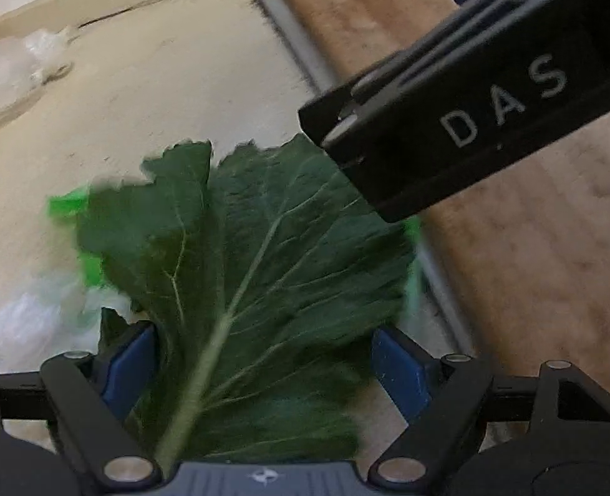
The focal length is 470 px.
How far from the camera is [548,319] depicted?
0.527 feet

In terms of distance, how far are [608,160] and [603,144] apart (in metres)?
0.013

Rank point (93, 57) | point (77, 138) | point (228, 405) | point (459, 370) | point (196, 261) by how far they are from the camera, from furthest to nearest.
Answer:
point (93, 57), point (77, 138), point (196, 261), point (228, 405), point (459, 370)

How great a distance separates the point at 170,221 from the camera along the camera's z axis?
0.170 metres

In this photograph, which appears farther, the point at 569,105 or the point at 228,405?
the point at 228,405

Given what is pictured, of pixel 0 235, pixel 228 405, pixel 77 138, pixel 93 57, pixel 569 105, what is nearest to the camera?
pixel 569 105

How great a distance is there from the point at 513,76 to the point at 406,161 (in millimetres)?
22

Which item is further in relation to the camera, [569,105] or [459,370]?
[459,370]

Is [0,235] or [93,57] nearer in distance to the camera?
[0,235]

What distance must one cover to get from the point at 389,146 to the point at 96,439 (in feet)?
0.223

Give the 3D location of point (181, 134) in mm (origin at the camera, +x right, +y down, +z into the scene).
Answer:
(-75, -69, 270)

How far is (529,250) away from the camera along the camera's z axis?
17.8 centimetres

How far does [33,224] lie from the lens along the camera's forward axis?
9.32 inches

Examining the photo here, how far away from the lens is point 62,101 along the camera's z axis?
12.16 inches

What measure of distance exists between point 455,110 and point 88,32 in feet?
1.398

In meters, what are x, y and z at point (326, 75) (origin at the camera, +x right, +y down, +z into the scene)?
(0.015, -0.110, 0.285)

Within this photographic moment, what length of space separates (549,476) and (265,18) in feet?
1.229

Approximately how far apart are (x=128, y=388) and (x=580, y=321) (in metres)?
0.161

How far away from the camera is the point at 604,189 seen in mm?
193

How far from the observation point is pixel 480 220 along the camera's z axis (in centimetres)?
18.8

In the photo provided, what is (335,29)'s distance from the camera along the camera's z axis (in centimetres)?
28.6

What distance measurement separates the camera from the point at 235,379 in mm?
148

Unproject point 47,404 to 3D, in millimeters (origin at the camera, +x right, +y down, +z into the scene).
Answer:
(-55, 35, 86)
